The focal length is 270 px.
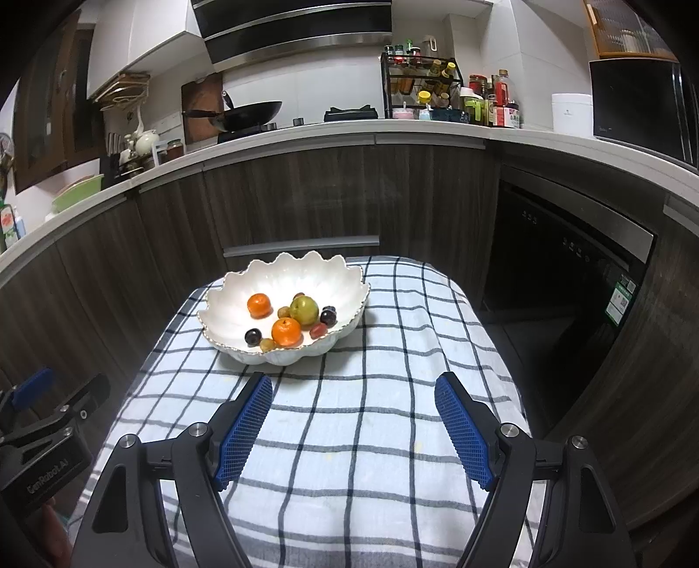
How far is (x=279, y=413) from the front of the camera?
0.310 meters

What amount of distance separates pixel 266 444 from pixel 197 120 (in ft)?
5.137

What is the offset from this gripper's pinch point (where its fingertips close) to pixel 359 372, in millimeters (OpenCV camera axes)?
(7, 59, 231)

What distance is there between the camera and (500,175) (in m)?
0.688

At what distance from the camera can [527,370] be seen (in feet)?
2.101

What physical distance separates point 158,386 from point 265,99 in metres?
1.348

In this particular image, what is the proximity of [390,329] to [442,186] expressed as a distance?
0.587 metres

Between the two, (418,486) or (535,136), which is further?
(535,136)

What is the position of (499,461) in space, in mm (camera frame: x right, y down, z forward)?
(44, 48, 62)

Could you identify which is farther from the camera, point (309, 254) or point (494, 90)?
point (494, 90)

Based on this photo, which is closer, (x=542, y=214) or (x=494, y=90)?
(x=542, y=214)

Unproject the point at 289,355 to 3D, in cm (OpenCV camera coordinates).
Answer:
(-8.0, 6.5, 32.2)

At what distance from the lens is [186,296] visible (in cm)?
105.4

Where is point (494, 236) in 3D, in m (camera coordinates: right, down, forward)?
(0.478, -0.223, 0.808)

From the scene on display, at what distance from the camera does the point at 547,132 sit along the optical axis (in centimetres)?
37.7

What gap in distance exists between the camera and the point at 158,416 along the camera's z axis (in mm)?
289

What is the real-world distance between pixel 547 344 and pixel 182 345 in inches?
31.92

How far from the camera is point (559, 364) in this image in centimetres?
48.5

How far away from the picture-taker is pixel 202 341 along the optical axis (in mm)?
427

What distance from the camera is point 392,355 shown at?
37.7cm

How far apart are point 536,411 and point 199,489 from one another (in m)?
0.788

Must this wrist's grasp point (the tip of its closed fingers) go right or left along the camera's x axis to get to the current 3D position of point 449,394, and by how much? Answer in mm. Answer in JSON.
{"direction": "right", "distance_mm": 37}

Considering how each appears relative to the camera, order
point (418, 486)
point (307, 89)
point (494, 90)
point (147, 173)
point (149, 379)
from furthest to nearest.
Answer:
point (307, 89) > point (147, 173) > point (494, 90) > point (149, 379) > point (418, 486)

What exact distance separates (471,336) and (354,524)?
310mm

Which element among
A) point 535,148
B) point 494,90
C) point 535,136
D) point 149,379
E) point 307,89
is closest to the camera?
point 149,379

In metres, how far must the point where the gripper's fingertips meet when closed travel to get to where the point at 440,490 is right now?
0.183

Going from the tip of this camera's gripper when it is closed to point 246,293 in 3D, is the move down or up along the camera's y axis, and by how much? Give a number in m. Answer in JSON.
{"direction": "up", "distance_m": 0.053}
